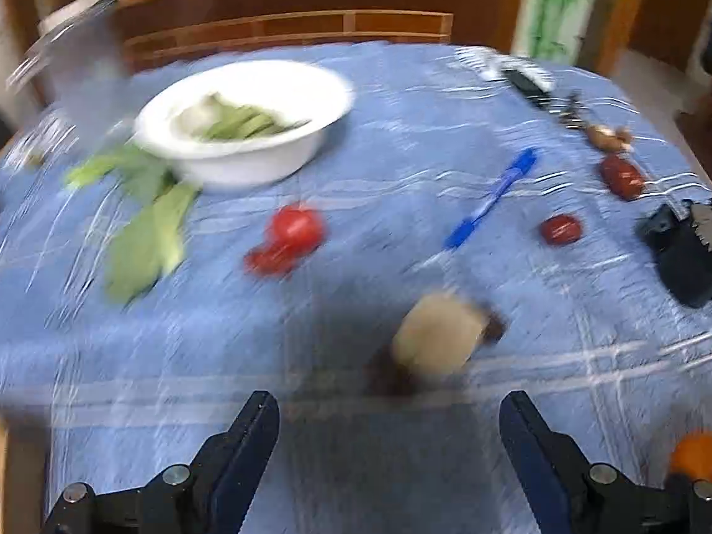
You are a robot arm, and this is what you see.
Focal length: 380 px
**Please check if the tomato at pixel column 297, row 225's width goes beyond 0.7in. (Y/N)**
Y

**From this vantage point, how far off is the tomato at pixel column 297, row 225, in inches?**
8.1in

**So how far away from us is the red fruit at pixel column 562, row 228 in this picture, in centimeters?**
22.7cm

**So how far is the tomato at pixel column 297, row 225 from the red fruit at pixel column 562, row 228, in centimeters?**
16.5cm

